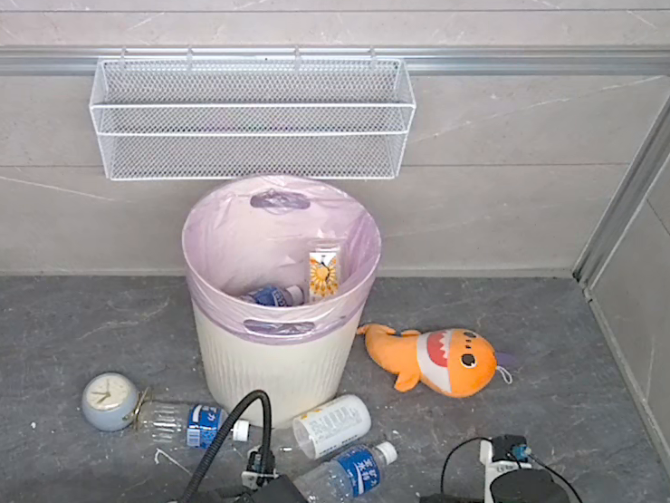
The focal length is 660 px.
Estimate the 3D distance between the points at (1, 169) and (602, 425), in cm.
104.8
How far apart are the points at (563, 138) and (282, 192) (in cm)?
46.7
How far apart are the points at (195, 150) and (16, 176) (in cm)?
30.1
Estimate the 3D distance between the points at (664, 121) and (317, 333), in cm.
65.7
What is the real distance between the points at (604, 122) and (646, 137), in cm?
8.4
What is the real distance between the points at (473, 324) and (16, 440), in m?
0.79
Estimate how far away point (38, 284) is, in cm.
122.2
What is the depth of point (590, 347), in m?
1.14
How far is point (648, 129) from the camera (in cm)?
103.2
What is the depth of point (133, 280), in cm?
122.5
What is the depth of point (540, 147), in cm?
106.0
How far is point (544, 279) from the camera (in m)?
1.24
